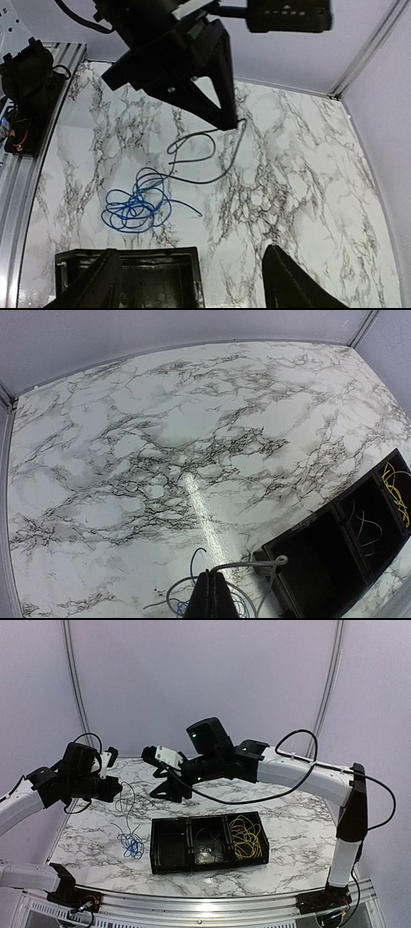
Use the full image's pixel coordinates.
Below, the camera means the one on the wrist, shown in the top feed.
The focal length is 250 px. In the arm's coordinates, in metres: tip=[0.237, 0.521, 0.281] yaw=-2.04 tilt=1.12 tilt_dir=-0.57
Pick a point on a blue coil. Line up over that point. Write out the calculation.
Blue coil: at (135, 204)
Where the gripper would land: (152, 286)
Error right in the image ≈ -0.032 m
Error up in the image ≈ 0.122 m
Image right, in the arm's axes = (cos(yaw), sin(yaw)) = (cos(-2.04), sin(-2.04)) = (-0.452, -0.892)
Image up, in the arm's axes = (-sin(yaw), cos(yaw)) = (0.892, -0.452)
Move = error right × image right + error up × image up = -0.032 × (-0.452, -0.892) + 0.122 × (0.892, -0.452) = (0.123, -0.027) m
Goal = tip + move = (0.237, 0.521) + (0.123, -0.027) = (0.360, 0.494) m
Length of the move = √(0.123² + (-0.027)²) = 0.126 m
Lined up before the move (within 0.02 m)? 0.126 ≥ 0.02, so no
